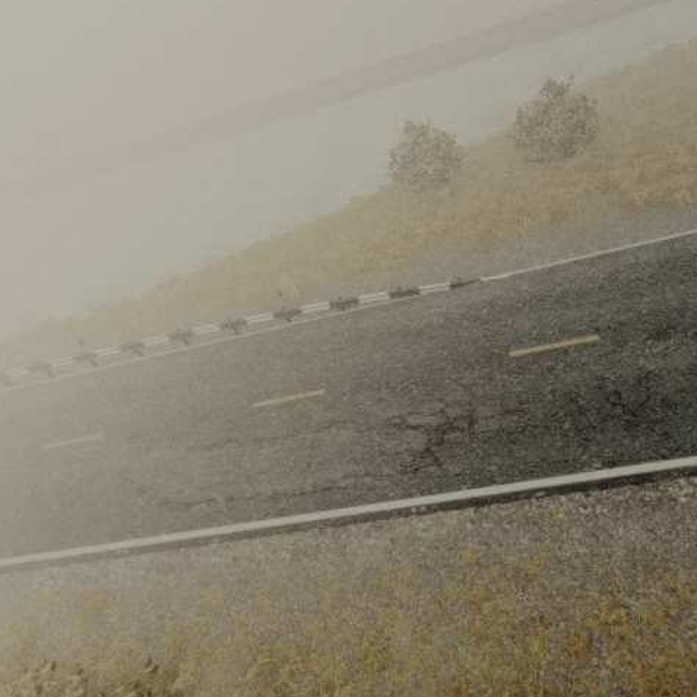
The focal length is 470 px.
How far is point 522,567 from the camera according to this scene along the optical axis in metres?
8.64

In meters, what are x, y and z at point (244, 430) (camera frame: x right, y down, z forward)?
(-2.82, 2.24, 13.38)

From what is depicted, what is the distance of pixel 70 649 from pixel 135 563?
1883 millimetres

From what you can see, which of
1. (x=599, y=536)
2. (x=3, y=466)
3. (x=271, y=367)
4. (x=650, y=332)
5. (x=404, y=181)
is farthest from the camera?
(x=404, y=181)

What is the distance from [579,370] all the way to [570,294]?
2.92m

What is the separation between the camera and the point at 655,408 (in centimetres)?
957

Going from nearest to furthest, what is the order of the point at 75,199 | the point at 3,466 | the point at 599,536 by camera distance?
the point at 599,536 → the point at 3,466 → the point at 75,199

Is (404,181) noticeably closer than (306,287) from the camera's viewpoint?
No

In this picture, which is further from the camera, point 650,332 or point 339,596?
point 650,332

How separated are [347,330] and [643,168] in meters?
12.5

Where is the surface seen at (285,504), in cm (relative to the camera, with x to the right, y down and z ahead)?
(-142, 364, 1128)

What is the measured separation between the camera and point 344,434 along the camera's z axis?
1205 cm

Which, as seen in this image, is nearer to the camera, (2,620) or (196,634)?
(196,634)

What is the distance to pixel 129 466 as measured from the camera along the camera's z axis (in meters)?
14.0

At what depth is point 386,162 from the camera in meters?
25.7

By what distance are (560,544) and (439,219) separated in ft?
43.5

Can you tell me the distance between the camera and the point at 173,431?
14367mm

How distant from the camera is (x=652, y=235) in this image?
44.8 feet

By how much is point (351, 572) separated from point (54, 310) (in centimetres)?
2306

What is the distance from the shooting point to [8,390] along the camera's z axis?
19734 millimetres

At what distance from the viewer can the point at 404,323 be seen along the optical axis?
1437cm
